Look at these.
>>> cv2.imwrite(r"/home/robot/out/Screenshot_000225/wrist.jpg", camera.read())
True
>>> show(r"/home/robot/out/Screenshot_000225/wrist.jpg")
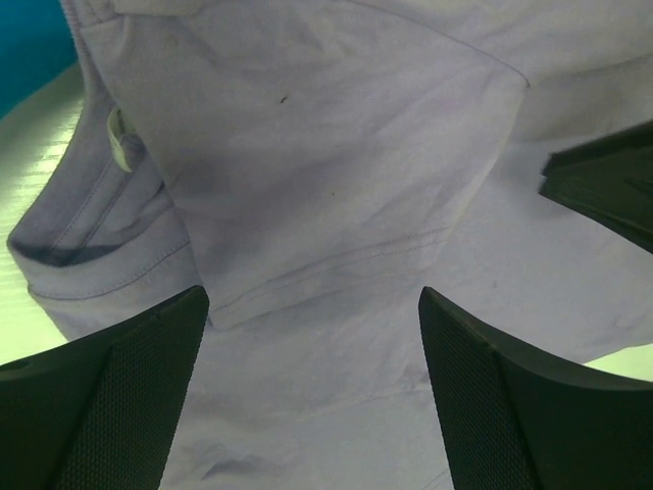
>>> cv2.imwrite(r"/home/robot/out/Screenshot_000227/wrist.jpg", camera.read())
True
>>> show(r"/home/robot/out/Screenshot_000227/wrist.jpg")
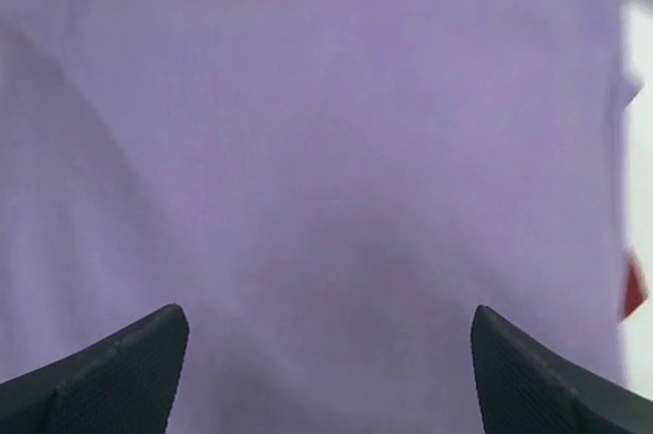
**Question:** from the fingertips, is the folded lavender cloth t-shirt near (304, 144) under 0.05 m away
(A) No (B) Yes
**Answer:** A

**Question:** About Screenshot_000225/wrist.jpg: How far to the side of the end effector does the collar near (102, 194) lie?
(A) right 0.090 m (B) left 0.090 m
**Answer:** B

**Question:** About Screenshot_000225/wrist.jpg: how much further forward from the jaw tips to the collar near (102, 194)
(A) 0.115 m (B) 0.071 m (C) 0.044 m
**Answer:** C

